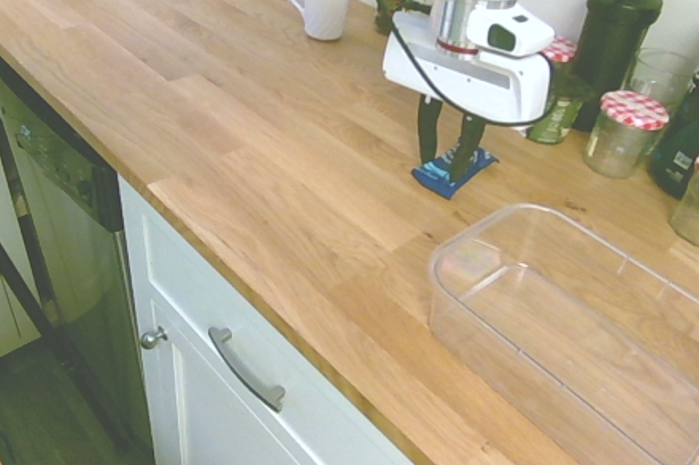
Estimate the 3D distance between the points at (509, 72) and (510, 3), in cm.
6.9
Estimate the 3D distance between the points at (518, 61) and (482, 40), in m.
0.04
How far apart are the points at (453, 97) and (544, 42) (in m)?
0.11
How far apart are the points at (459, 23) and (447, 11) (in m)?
0.02
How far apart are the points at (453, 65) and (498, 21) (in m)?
0.08
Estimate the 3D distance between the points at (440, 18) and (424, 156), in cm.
17.8
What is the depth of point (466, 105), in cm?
68.2
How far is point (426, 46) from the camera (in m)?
0.70
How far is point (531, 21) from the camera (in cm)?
63.5
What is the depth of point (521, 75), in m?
0.62
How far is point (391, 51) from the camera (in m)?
0.73
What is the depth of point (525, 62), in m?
0.61
